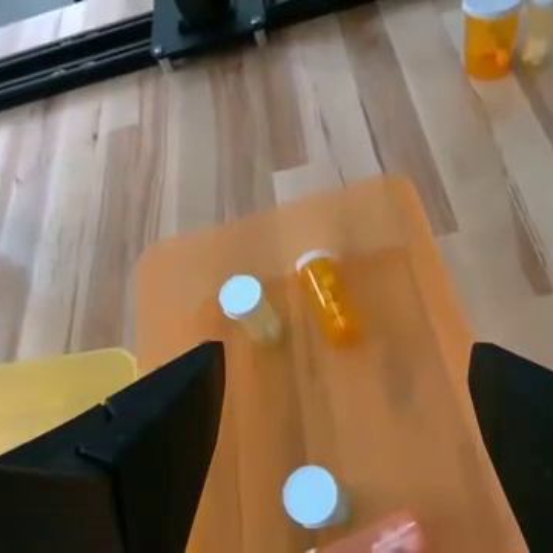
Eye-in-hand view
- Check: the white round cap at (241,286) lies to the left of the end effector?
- Yes
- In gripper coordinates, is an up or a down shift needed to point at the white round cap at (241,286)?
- Down
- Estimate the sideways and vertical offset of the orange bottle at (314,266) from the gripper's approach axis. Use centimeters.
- 1.0 centimetres left / 5.6 centimetres down
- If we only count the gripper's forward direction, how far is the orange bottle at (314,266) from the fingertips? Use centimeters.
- 24.0 centimetres
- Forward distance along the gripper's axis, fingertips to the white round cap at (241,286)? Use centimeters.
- 18.8 centimetres
